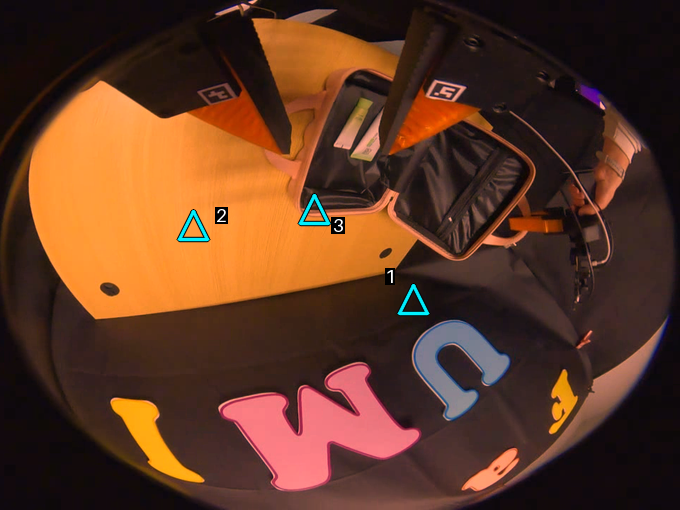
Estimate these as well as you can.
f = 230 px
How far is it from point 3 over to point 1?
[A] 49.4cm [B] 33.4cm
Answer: A
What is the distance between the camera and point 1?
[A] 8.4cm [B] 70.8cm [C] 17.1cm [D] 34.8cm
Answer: B
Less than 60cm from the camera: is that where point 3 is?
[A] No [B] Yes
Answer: B
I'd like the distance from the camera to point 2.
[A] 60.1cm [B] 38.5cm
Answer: B
